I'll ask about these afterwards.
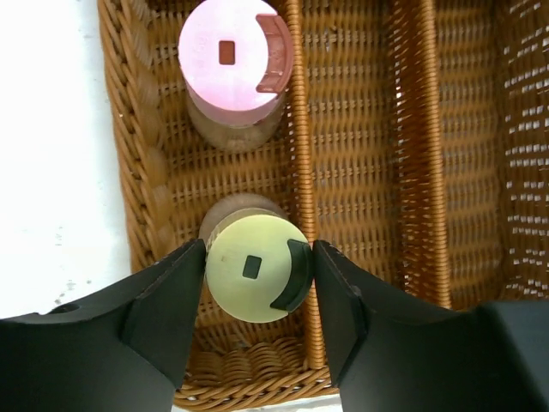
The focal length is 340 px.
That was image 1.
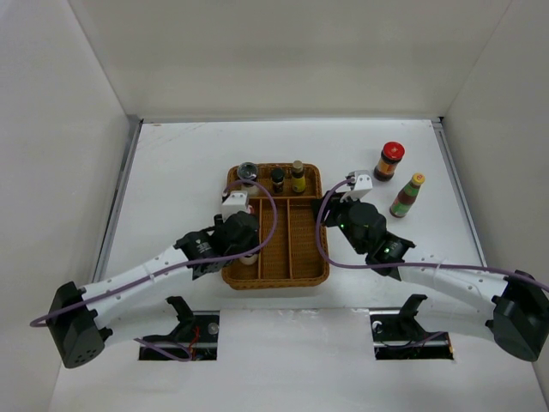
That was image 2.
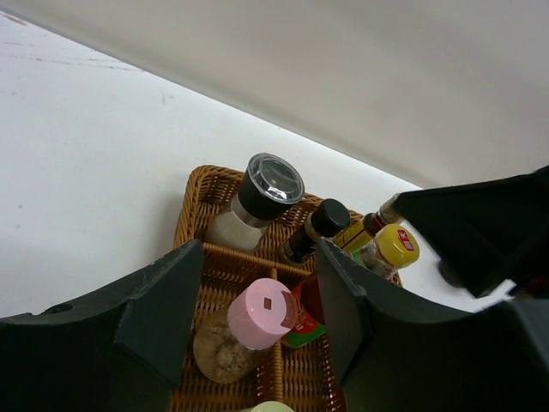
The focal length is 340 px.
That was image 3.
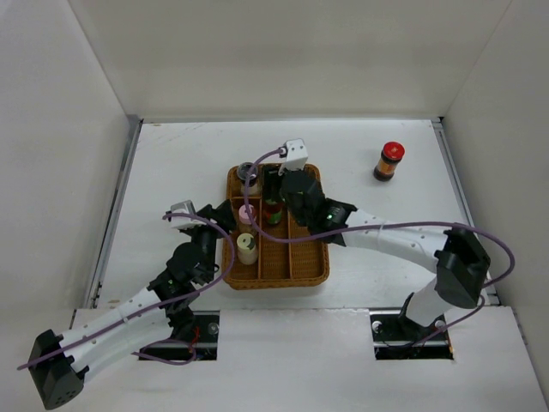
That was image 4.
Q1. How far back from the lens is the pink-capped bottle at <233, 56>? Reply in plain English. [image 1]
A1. It's 133 mm away.

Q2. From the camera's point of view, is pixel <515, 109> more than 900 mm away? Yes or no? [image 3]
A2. no

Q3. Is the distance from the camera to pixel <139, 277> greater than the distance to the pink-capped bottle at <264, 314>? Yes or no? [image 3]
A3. no

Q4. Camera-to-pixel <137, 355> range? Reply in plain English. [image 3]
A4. 80 mm, roughly.

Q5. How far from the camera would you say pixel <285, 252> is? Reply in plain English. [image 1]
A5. It's roughly 141 mm from the lens.

